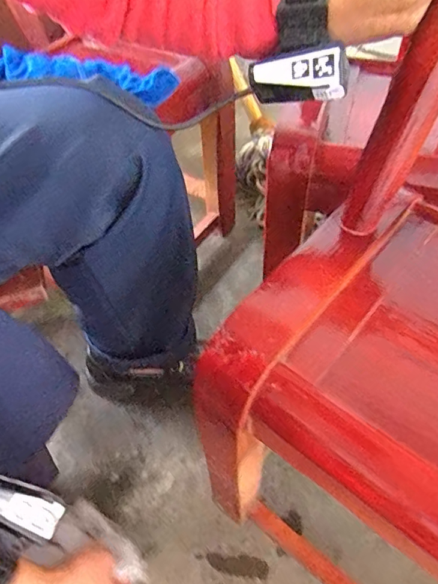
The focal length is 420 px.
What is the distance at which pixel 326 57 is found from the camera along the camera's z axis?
0.29 m

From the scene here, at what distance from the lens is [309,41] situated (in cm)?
30.2

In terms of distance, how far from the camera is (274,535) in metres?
0.50

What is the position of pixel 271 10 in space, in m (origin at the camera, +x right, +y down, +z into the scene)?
(0.037, -0.197, 0.294)

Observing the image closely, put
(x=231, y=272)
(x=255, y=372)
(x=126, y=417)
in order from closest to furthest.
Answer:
(x=255, y=372)
(x=126, y=417)
(x=231, y=272)

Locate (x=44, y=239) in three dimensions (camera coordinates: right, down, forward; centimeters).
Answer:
(-14.4, -4.3, 34.8)

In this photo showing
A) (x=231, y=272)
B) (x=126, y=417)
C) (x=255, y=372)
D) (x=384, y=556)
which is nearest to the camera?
(x=255, y=372)

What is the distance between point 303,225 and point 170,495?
0.40 m

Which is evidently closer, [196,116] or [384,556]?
[384,556]

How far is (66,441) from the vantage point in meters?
0.62

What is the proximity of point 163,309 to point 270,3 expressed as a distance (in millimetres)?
332

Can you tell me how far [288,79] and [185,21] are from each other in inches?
3.45

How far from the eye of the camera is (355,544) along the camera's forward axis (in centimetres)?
53.1

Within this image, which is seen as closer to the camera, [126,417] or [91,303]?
[91,303]

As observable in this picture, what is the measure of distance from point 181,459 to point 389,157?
479 mm

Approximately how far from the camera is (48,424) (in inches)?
19.60

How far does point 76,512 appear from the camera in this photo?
45.6 cm

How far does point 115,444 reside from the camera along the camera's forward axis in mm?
624

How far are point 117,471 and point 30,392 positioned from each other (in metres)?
0.21

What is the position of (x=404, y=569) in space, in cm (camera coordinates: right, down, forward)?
(22.6, 33.8, 51.3)

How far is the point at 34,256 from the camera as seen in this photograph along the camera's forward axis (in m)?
0.36

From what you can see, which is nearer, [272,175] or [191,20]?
[191,20]

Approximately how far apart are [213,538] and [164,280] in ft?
1.11
